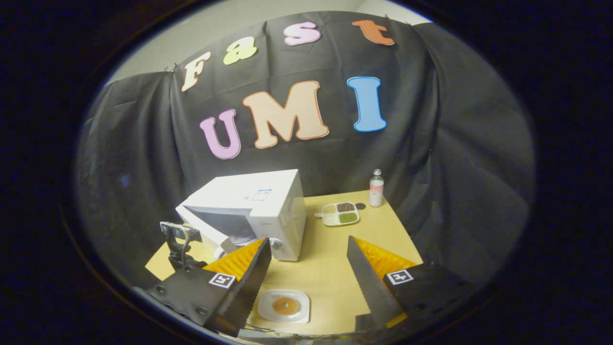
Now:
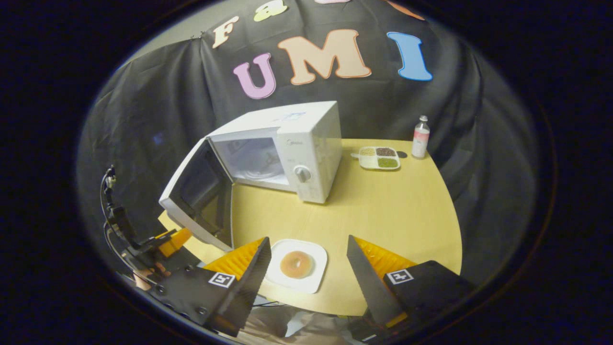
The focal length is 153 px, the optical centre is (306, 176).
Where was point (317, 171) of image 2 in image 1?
[287, 240]
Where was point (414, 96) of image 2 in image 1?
[369, 147]
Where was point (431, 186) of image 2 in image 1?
[390, 230]
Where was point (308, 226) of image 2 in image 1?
[288, 281]
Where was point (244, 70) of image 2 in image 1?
[210, 125]
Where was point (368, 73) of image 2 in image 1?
[326, 132]
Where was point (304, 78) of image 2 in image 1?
[267, 141]
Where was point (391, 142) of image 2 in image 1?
[350, 194]
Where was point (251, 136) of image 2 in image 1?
[227, 211]
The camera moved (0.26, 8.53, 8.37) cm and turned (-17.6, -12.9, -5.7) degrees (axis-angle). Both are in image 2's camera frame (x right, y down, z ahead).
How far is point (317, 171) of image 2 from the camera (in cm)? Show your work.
Match in image 1: (287, 240)
Lens distortion: too large to triangulate
Depth by eye ≈ 34.3 cm
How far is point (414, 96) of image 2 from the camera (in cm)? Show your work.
Match in image 1: (369, 147)
Lens distortion: too large to triangulate
Depth by eye ≈ 43.9 cm
